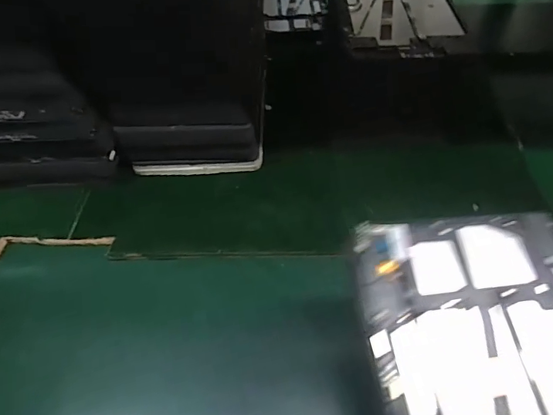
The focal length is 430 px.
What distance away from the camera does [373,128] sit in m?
0.566

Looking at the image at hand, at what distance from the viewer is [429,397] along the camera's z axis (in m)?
0.249

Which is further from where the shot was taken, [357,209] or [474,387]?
[357,209]

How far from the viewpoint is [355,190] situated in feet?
1.704

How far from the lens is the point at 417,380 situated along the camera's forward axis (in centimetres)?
25.3

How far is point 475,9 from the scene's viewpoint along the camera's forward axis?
36.86 inches

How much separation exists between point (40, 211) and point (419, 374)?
1.456ft

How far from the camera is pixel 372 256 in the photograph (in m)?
0.278

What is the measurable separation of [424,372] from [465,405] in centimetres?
2.7

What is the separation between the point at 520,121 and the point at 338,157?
0.893 metres

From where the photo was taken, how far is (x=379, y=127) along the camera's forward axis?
1.861 ft

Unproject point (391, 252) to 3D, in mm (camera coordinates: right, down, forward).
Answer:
(77, 28, 283)

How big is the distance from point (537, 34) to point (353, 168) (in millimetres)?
791

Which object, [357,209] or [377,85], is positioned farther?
[377,85]

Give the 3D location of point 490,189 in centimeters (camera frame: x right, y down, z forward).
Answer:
(25.6, -2.3, 49.0)

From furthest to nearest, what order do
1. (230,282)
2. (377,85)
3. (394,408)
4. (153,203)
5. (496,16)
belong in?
(496,16)
(377,85)
(153,203)
(230,282)
(394,408)

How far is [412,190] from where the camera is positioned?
1.716 feet

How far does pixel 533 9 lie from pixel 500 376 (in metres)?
1.020

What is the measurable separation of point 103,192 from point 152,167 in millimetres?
60

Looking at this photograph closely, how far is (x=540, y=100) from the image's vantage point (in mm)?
1053

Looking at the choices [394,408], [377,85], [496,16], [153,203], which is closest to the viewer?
[394,408]

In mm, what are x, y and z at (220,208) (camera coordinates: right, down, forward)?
(-62, -3, 501)

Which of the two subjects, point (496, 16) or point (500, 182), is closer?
point (500, 182)
